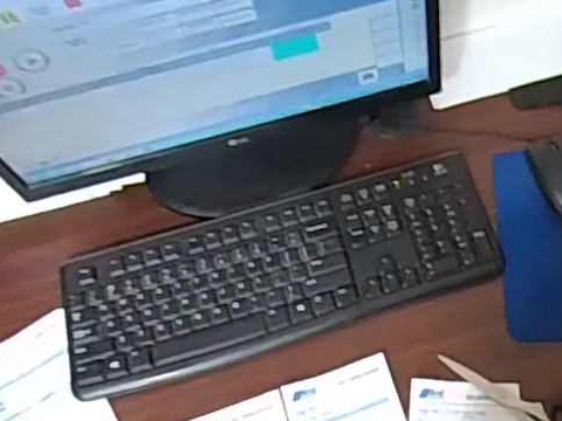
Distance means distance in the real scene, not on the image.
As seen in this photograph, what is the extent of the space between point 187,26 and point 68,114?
15.4 centimetres

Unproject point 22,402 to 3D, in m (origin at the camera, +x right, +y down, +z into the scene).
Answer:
(-0.245, 0.188, 0.757)

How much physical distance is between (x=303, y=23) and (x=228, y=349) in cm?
32.4

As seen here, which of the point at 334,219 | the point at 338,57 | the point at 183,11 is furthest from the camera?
the point at 334,219

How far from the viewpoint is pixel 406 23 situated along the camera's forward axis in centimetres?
64.4

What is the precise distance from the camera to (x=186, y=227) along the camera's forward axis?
808 mm

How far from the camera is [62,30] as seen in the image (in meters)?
0.594

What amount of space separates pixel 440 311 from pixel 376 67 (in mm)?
251

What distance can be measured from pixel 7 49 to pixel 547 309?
53.4cm

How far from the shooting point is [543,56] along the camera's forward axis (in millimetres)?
792

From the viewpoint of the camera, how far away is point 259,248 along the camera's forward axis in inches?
29.85

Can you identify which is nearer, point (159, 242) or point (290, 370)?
point (290, 370)

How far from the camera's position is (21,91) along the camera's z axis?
2.103ft

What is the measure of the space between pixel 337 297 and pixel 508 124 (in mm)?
287

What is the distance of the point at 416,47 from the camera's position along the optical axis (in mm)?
673

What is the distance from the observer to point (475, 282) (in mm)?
697

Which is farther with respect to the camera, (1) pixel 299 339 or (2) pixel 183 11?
(1) pixel 299 339

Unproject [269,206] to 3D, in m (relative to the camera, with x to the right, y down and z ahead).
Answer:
(-0.007, -0.005, 0.782)

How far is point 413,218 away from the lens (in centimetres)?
73.8

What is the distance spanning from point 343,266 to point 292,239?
0.063 meters

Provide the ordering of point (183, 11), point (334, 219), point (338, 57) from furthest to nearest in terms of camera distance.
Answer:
1. point (334, 219)
2. point (338, 57)
3. point (183, 11)

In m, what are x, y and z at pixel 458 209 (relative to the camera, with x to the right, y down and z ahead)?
(0.189, -0.001, 0.729)

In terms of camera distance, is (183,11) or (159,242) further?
(159,242)
